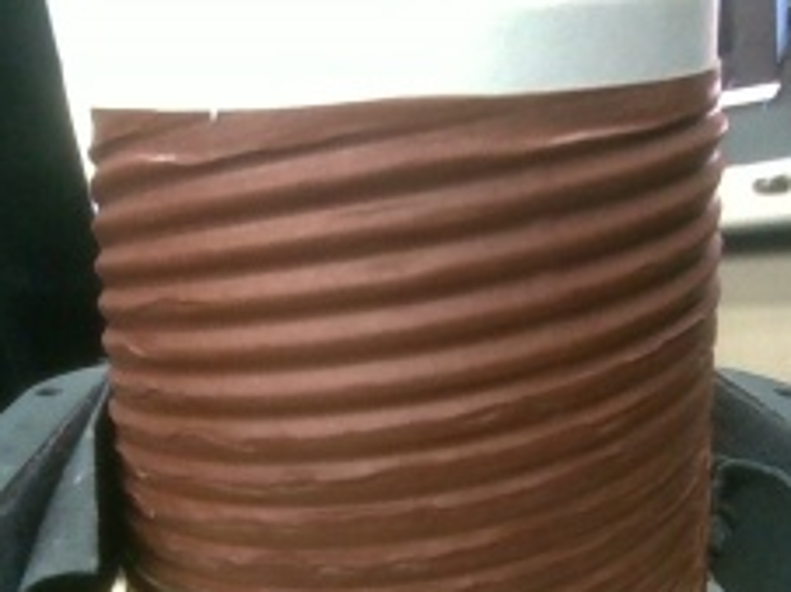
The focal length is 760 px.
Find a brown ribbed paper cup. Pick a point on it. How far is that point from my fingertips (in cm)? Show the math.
Where the fingertips would meet: pixel (398, 402), depth: about 11.2 cm
Brown ribbed paper cup: pixel (407, 271), depth: about 5.8 cm
Forward = object depth - fingertip depth = 5.8 - 11.2 = -5.4 cm
Right of the fingertips: about -0.4 cm
Down from the fingertips: about -1.3 cm
Distance = sqrt(forward^2 + right^2 + down^2) = sqrt((-5.4)^2 + (-0.4)^2 + (-1.3)^2) = 5.6 cm
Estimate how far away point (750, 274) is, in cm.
137.9
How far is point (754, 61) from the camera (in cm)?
157.5
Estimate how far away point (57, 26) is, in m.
1.384
